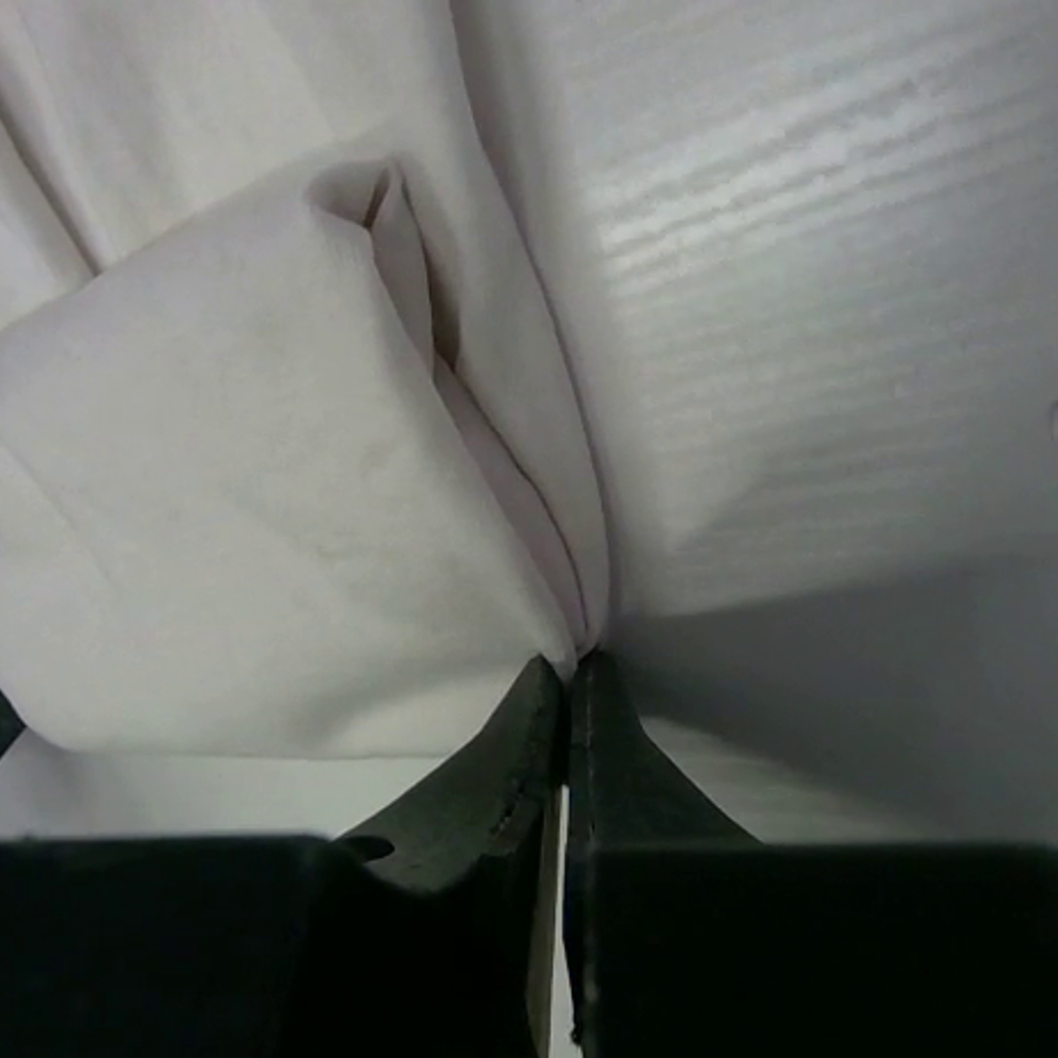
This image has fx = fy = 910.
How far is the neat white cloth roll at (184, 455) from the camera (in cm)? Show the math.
Actual size ≈ 9.8 cm
Edge pixels: (92, 285), (345, 753)
Size in pixels = sqrt((345 - 92)^2 + (753 - 285)^2) = 532 px
Depth = focal length * actual size / size in pixels = 910 * 9.8 / 532 = 16.8 cm
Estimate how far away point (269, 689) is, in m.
0.176
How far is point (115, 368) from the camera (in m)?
0.157
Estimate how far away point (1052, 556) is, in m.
0.102
